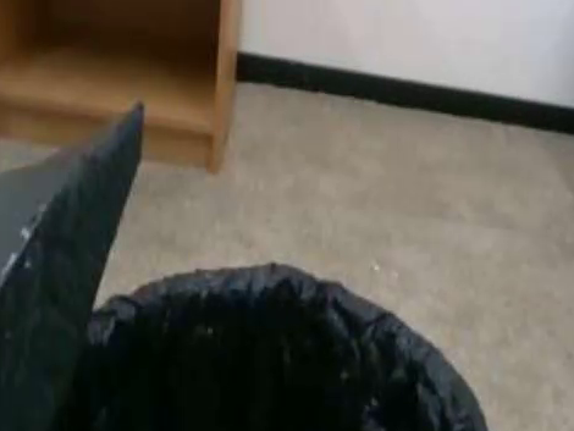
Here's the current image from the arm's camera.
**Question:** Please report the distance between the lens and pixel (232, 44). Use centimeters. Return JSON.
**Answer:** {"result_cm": 103.8}

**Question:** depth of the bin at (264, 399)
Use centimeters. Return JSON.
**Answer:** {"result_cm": 41.2}

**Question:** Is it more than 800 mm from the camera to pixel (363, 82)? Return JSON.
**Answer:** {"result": true}

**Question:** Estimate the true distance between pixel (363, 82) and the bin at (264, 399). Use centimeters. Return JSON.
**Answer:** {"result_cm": 94.4}

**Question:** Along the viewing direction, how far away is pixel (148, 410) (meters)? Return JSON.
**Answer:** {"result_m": 0.386}

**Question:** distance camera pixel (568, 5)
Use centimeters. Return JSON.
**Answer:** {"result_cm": 121.0}

